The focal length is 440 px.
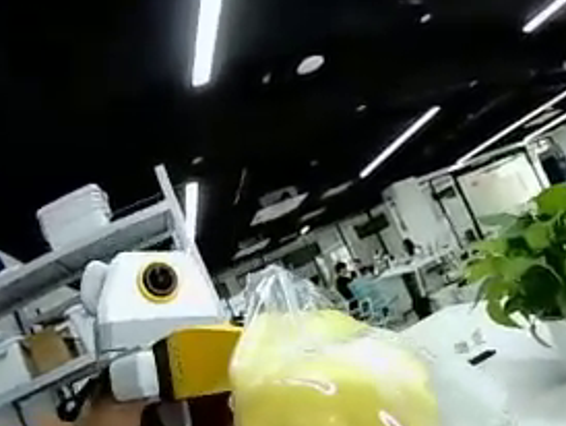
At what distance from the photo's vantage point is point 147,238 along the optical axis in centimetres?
248.5

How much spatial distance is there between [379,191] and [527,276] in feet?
18.801

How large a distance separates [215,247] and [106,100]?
344.1 cm

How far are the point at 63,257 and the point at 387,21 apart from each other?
9.418 ft

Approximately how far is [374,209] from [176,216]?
4.403 meters

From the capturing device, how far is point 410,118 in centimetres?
523.8

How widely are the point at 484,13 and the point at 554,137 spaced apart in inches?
93.30

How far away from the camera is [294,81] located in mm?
3662

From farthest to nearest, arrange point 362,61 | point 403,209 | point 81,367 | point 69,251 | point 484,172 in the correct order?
point 403,209, point 484,172, point 362,61, point 69,251, point 81,367

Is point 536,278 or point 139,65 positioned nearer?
point 536,278

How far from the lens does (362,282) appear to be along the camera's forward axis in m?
5.996

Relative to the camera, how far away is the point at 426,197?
570.0cm

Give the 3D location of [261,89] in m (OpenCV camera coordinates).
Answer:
(-0.188, -1.044, 3.579)

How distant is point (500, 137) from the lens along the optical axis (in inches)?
205.97

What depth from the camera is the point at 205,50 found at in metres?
2.585

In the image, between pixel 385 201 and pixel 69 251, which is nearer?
pixel 69 251

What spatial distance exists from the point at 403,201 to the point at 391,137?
0.948m

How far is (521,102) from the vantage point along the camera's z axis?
5081 mm

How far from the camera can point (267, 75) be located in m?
3.414

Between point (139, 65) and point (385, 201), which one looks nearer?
point (139, 65)

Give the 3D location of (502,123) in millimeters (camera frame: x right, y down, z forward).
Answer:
(2865, -1315, 5215)

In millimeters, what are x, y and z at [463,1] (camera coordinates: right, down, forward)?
(1457, -1874, 3168)

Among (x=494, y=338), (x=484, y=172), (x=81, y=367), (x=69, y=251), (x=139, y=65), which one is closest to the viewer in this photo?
(x=494, y=338)
